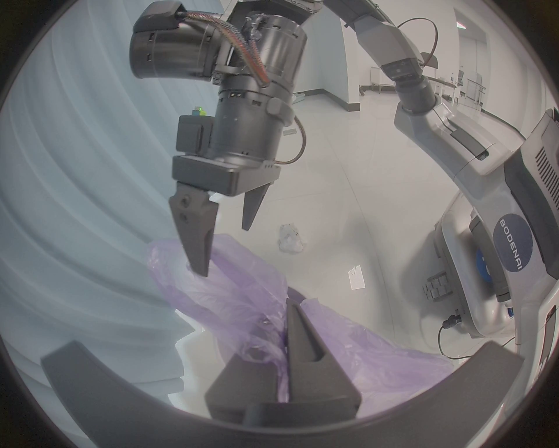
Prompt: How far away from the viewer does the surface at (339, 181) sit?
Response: 72.9 cm

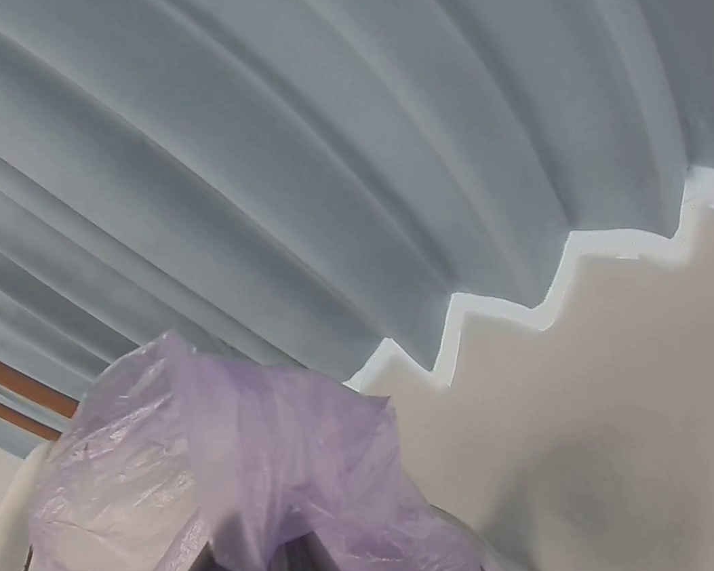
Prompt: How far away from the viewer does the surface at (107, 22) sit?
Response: 27.4 cm

